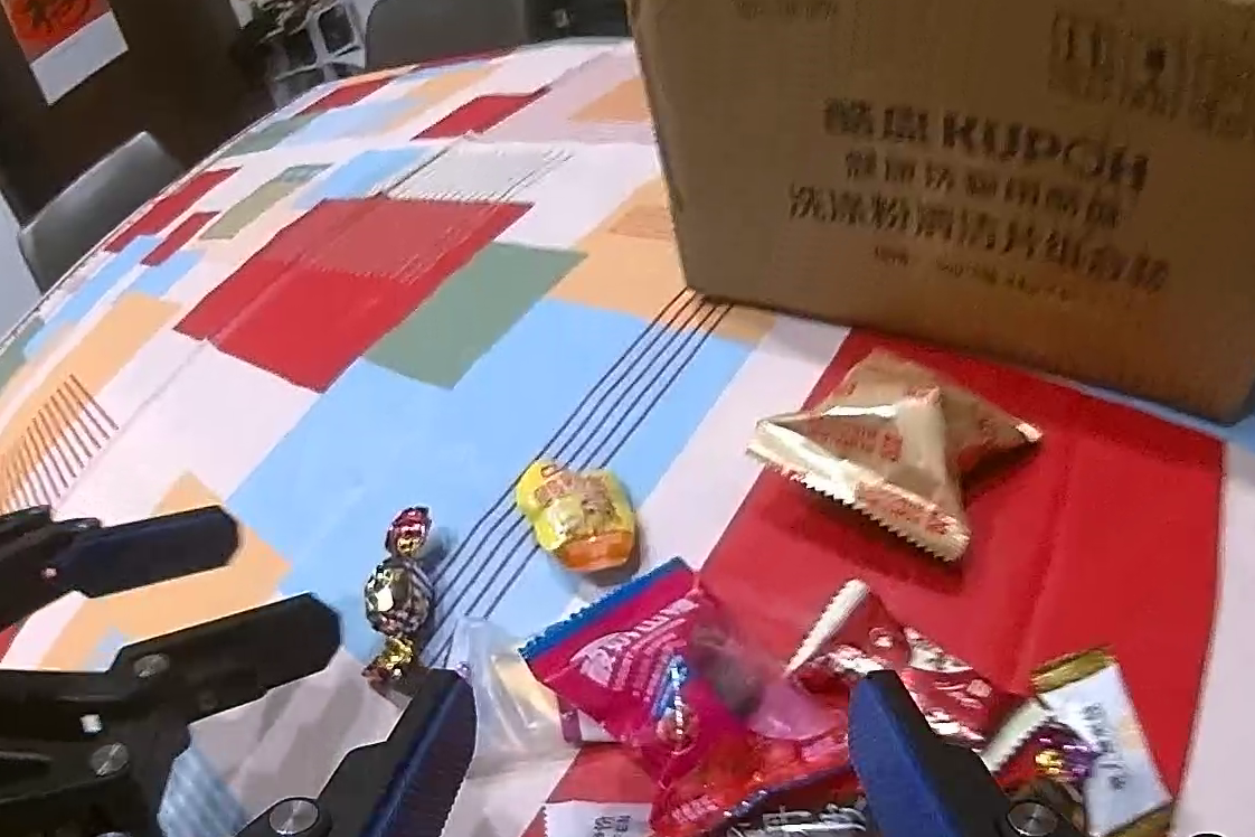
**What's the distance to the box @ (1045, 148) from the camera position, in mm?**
161 mm

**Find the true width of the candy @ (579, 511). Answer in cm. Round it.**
4 cm

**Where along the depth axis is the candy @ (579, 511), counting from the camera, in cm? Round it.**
21 cm

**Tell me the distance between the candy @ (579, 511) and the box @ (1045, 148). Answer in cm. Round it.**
18 cm

